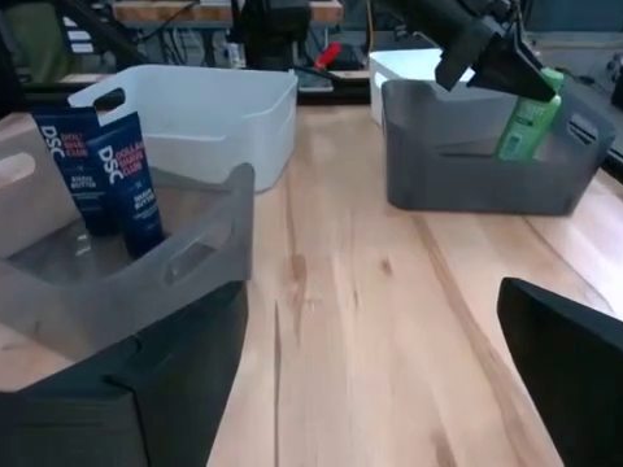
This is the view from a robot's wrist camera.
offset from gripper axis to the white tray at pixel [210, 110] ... 166 millimeters left, then 13 millimeters up
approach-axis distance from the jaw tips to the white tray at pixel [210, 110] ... 415 millimeters
